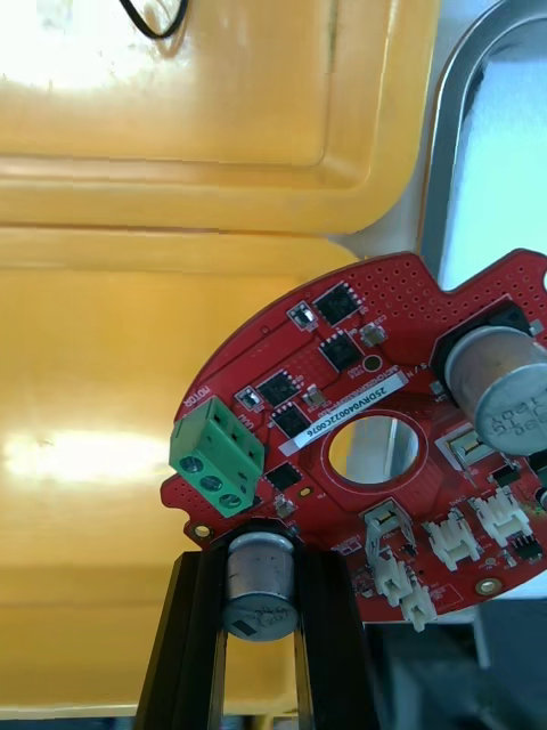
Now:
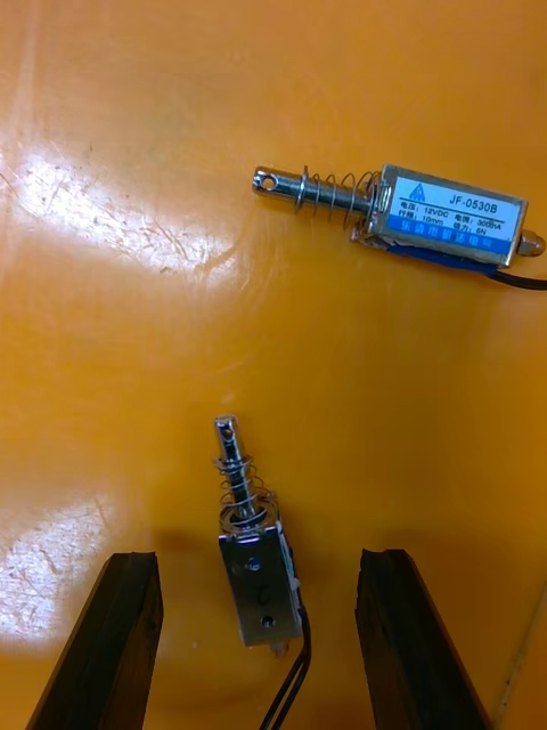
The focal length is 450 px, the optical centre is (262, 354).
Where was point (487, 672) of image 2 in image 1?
out of view
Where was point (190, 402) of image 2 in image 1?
out of view
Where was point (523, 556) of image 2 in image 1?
out of view
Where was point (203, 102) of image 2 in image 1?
out of view
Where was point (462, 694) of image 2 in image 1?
on the gripper
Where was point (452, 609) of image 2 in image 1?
out of view
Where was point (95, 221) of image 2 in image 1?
out of view
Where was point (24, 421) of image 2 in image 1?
out of view
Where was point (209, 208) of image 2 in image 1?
out of view
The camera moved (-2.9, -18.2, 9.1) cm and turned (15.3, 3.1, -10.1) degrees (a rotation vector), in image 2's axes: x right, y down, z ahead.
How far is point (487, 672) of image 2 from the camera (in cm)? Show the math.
In image 1: out of view, so can't triangulate
Estimated depth ~ 12.5 cm
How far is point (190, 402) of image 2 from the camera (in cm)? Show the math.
In image 1: out of view, so can't triangulate
Estimated depth ~ 10.8 cm
